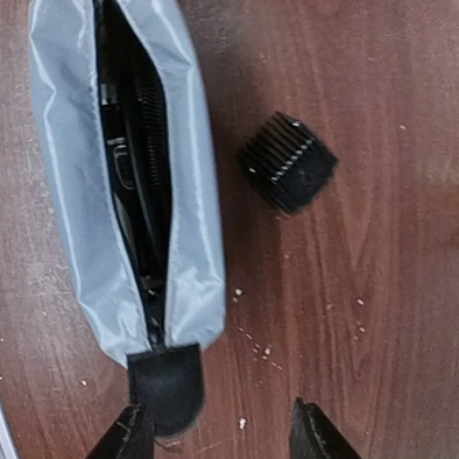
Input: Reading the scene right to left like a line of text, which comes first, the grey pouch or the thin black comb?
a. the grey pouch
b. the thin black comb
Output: b
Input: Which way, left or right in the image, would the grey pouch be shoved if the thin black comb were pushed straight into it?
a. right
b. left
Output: b
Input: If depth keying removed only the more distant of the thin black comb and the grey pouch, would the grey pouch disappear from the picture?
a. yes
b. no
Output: b
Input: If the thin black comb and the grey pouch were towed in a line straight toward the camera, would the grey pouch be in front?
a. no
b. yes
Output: b
